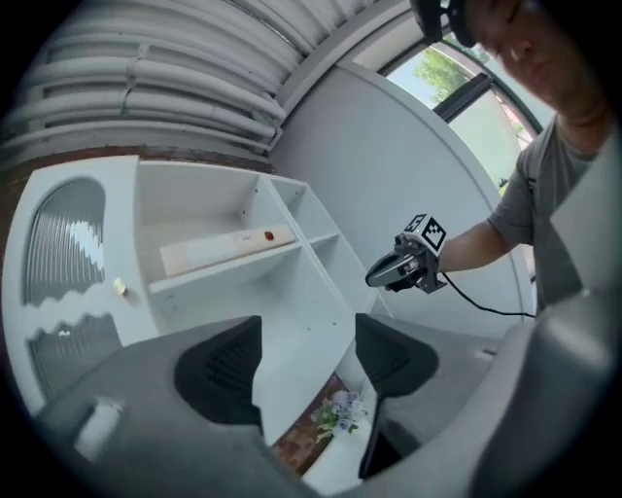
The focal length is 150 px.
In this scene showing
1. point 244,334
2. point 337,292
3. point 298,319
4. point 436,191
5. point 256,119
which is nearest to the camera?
point 244,334

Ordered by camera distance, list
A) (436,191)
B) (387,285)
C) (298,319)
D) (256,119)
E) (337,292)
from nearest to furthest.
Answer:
(387,285) < (337,292) < (298,319) < (436,191) < (256,119)

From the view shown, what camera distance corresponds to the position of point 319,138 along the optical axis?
1002 mm

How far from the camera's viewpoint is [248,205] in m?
0.568

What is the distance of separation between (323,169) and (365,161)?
0.324 m

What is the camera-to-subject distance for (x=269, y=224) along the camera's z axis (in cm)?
51.7

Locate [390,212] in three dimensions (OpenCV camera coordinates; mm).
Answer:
(500, -220, 855)

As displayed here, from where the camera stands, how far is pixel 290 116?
3.588 feet

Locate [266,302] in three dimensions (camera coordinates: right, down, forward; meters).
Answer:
(-0.169, 0.212, 0.524)

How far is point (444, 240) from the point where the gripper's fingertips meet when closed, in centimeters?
29.3

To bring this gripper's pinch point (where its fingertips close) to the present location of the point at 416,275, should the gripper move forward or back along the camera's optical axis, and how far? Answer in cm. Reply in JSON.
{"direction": "forward", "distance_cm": 15.8}

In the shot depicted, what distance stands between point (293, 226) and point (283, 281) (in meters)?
0.213

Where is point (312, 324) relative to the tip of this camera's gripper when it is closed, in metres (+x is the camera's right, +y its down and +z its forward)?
(-0.004, 0.231, 0.392)

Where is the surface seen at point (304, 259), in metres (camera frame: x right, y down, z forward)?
(-0.021, 0.038, 0.458)

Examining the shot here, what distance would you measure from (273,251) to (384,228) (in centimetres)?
79.4

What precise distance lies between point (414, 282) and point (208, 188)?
2.073 feet

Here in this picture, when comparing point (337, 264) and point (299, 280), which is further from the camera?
point (337, 264)

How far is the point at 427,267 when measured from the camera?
249 mm

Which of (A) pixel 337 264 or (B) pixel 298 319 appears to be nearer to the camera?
(B) pixel 298 319

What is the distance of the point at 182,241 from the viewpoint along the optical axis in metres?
0.400

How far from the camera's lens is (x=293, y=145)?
3.716 feet

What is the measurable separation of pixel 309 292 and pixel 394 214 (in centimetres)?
73.5

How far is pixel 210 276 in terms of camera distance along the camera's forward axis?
243mm

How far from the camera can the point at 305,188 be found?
736 mm

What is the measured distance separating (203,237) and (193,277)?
33.1cm

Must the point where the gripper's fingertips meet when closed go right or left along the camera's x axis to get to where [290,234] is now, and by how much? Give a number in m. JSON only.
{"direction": "left", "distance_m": 0.070}

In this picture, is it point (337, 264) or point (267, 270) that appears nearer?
point (267, 270)
